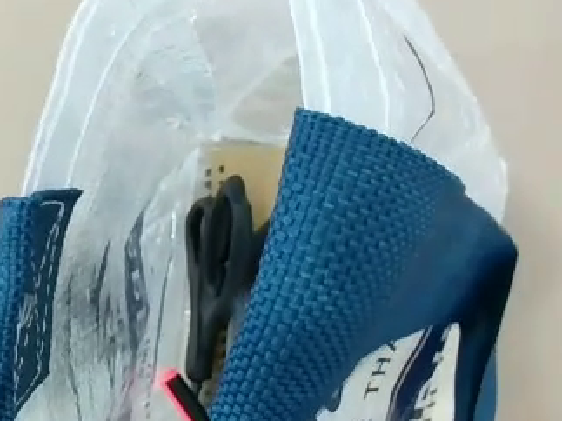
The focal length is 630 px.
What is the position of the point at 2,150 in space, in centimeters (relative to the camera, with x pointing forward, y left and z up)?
(40.7, 19.0, 4.6)

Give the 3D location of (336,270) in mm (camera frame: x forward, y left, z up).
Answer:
(94, -8, -9)

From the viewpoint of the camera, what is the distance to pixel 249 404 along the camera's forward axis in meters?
0.099

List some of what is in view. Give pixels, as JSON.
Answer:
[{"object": "tan packet", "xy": [237, 160]}, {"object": "navy handle", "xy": [359, 282]}]

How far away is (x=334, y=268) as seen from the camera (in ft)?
0.308

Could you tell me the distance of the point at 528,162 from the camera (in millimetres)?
340

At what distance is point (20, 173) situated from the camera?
1.324 ft

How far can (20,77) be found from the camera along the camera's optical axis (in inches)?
15.92

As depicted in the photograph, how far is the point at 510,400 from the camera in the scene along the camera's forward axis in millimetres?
340

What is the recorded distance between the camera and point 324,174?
92 mm

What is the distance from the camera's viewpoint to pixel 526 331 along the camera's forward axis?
339mm
